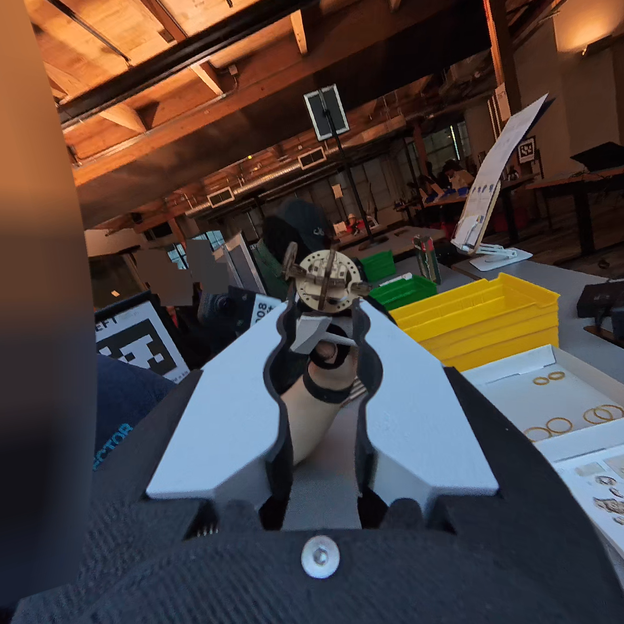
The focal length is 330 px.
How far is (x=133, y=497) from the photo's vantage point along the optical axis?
0.203 ft

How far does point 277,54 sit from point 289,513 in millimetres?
5611

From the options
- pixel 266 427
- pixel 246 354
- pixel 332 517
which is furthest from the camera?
pixel 332 517

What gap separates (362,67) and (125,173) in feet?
12.286

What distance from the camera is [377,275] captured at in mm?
1630

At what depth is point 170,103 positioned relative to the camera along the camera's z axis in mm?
4901

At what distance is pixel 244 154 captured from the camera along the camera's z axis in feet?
16.414

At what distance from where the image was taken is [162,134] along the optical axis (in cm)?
500.0

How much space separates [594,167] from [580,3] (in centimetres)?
541.8

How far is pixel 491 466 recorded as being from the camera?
0.064 m

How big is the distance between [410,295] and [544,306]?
386 millimetres

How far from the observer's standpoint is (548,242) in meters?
3.494

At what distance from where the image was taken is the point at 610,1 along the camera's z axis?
5001mm

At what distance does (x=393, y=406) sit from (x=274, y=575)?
45 mm

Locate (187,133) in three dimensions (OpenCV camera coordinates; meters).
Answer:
(-1.778, -2.557, 4.990)

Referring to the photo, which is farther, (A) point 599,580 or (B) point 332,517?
(B) point 332,517

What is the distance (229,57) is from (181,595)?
5.645m

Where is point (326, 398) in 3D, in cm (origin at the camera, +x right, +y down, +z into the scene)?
(1.6, 9.1, 33.3)

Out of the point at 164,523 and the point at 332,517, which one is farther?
the point at 332,517

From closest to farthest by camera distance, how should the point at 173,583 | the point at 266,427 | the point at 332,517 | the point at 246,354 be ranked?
the point at 173,583 < the point at 266,427 < the point at 246,354 < the point at 332,517

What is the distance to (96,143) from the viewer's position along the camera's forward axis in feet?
16.810

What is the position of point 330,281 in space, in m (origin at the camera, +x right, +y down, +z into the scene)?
(0.011, -0.016, 0.180)

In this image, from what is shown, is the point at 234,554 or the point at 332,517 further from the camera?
the point at 332,517
